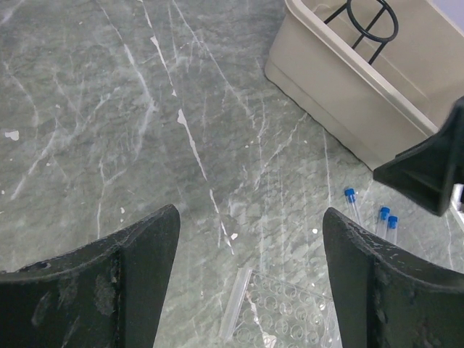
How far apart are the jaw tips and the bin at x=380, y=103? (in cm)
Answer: 28.5
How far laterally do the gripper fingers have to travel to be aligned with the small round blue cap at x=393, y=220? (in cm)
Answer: right: 19.9
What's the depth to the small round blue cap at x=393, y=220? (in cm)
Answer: 46.5
